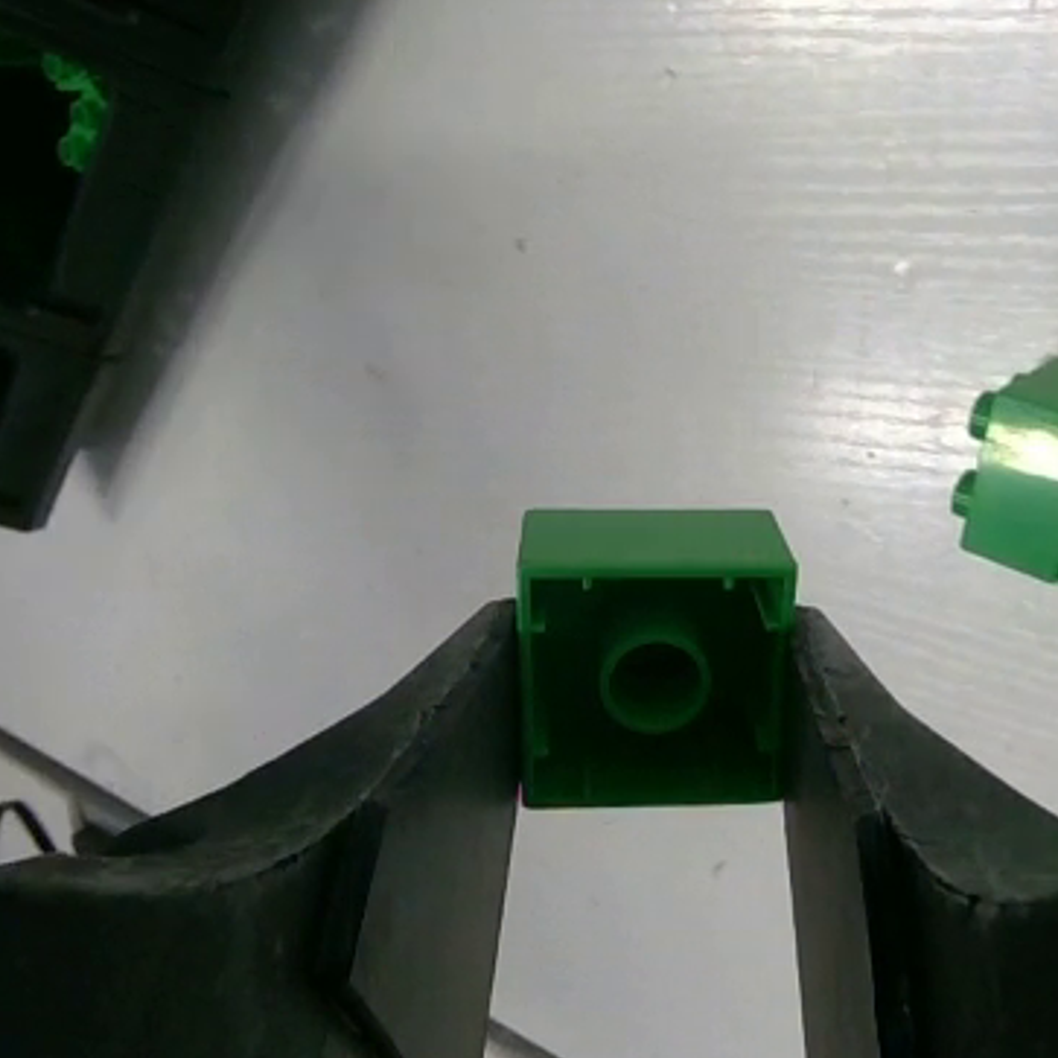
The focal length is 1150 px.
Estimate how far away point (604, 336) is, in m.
0.29
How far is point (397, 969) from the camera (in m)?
0.08
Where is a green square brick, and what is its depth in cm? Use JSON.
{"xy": [657, 616], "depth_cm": 13.3}
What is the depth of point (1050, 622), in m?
0.24
